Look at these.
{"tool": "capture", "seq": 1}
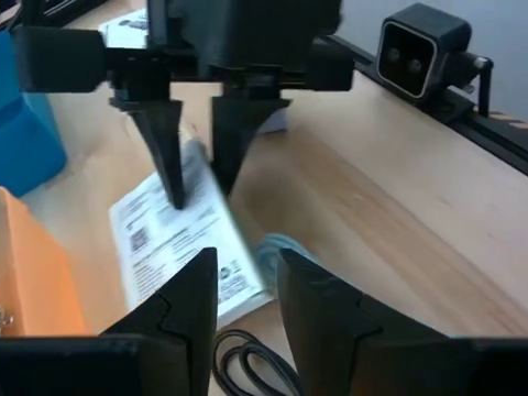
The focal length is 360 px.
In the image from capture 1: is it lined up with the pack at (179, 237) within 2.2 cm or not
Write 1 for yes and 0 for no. 0
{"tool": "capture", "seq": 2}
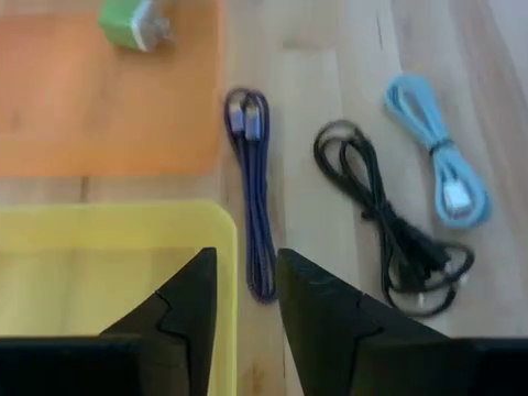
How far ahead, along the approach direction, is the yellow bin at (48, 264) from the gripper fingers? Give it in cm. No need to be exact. About 11 cm.
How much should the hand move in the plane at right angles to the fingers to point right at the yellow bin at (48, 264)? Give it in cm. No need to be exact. Left 12 cm; down 6 cm.
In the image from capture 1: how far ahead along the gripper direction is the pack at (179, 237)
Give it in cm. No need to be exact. About 10 cm.
